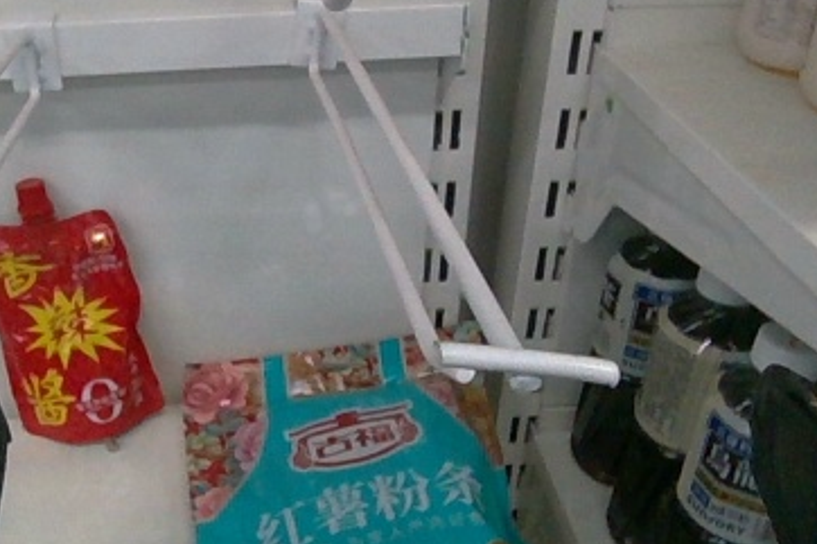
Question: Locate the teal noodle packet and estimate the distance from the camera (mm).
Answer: x=396, y=538, 454 millimeters

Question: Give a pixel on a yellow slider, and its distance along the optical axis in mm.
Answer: This image doesn't seem to have a yellow slider in it.

